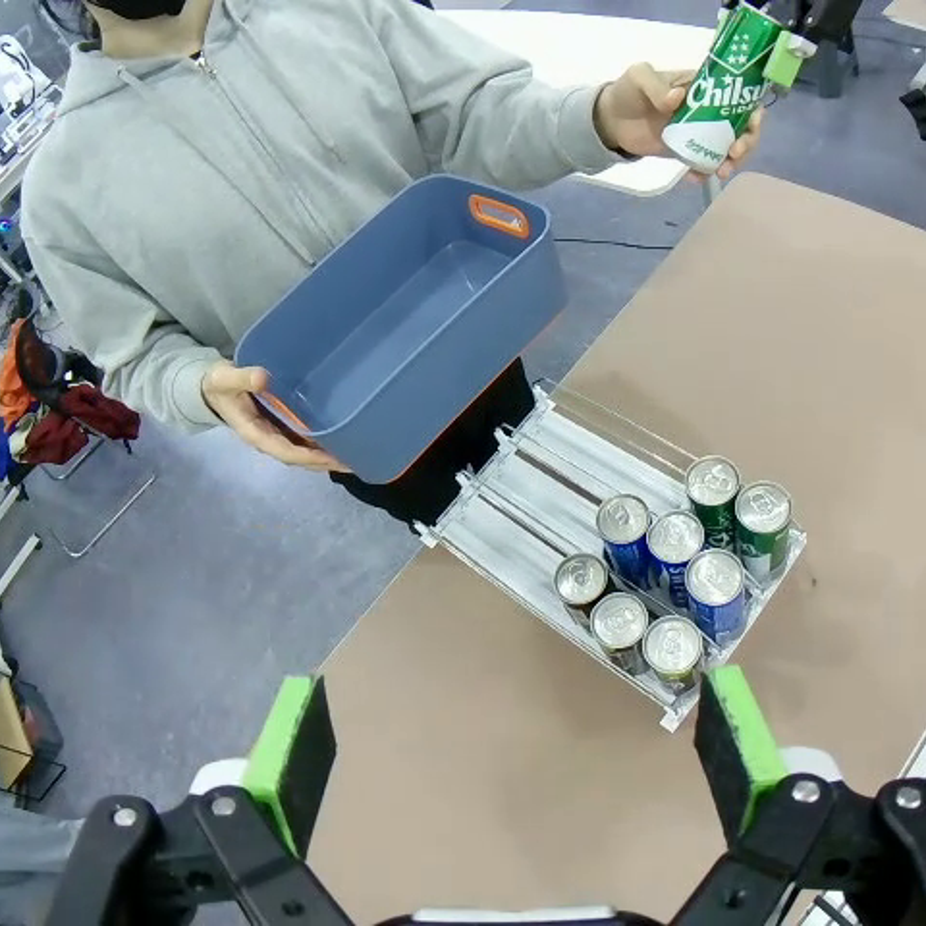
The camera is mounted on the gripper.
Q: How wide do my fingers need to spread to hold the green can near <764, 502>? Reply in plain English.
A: The green can near <764, 502> has a width of 0.046 m.
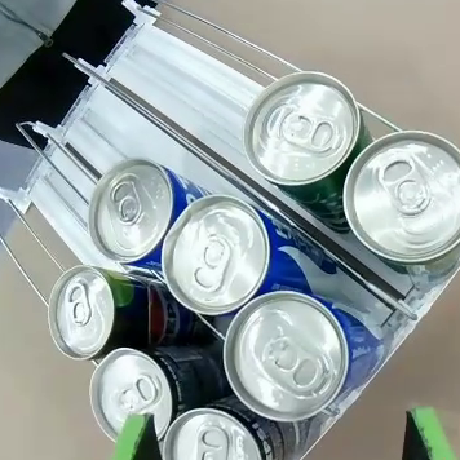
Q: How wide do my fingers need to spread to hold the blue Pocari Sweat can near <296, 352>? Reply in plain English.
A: The blue Pocari Sweat can near <296, 352> has a width of 0.054 m.
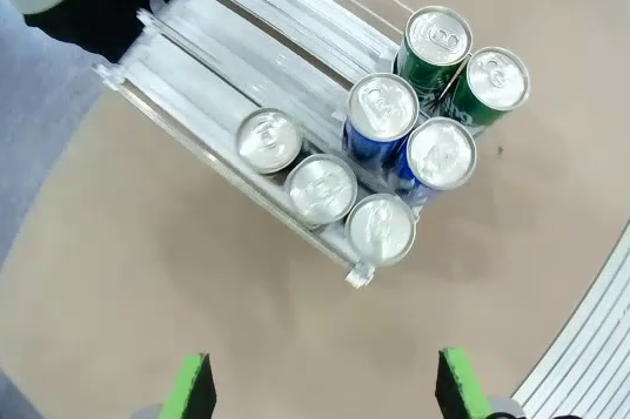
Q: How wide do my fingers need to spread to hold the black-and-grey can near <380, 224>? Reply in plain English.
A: The black-and-grey can near <380, 224> has a width of 0.052 m.
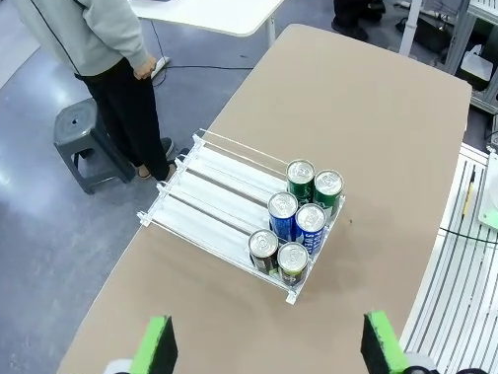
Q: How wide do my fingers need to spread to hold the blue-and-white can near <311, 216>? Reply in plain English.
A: The blue-and-white can near <311, 216> has a width of 0.047 m.
